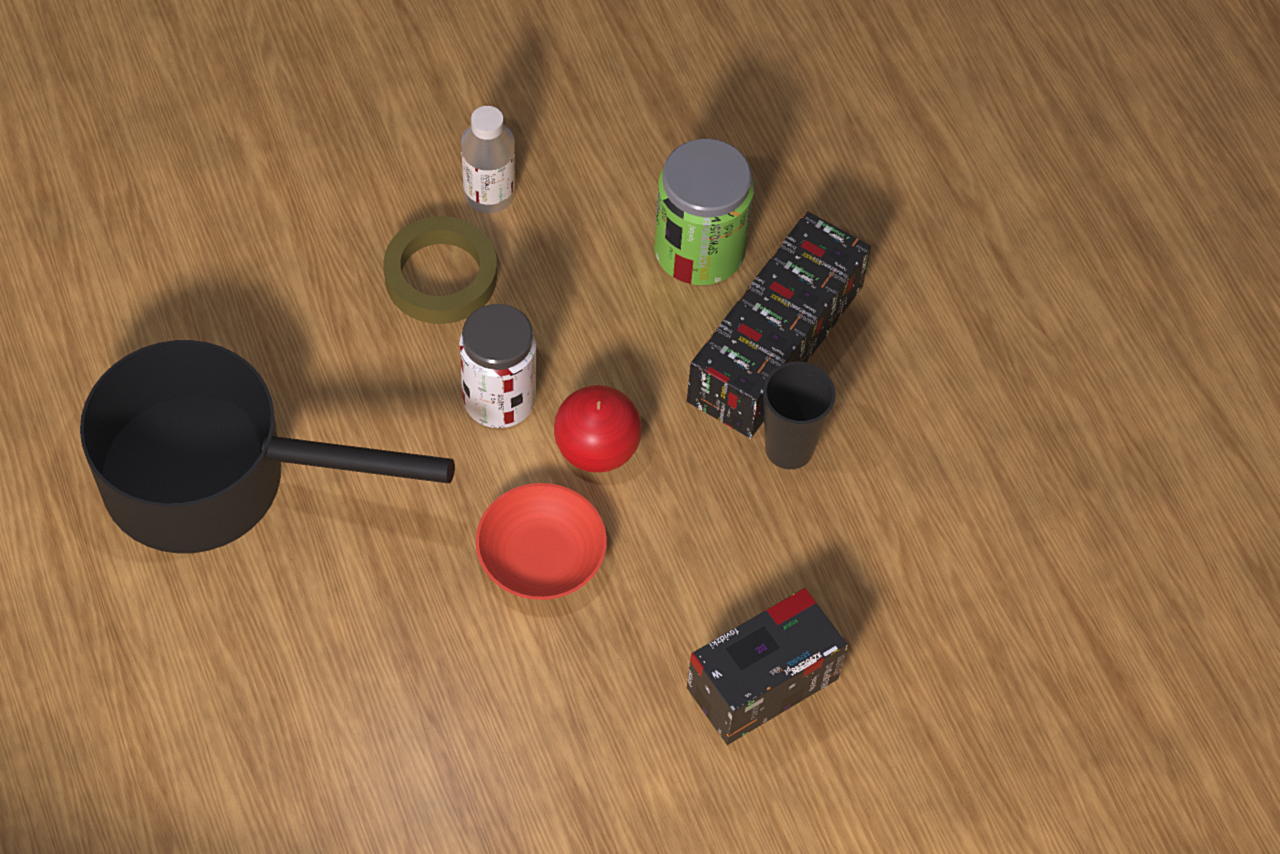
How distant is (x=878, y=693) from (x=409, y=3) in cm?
88.8

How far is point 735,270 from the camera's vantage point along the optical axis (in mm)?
2343

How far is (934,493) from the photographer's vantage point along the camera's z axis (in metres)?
2.24

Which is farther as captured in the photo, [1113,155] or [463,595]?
[1113,155]

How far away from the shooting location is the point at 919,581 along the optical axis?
2193mm

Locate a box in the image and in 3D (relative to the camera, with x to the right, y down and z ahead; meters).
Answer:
(766, 665), at (0.108, 0.203, 2.064)

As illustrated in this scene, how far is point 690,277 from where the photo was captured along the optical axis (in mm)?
2327

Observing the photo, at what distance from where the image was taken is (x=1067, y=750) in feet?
6.94

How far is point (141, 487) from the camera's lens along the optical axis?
2208 millimetres

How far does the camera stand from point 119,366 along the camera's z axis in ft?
7.12

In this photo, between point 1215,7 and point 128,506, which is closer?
point 128,506

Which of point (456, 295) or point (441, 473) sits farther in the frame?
point (456, 295)

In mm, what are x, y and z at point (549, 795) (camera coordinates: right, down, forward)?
(-78, 316, 2078)

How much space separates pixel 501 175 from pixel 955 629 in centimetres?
61.4

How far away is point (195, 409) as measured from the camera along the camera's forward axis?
7.383 feet

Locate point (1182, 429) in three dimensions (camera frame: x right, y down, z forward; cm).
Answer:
(51.1, 0.2, 228.3)

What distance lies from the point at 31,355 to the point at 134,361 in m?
0.15

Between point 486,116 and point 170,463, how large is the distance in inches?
17.27
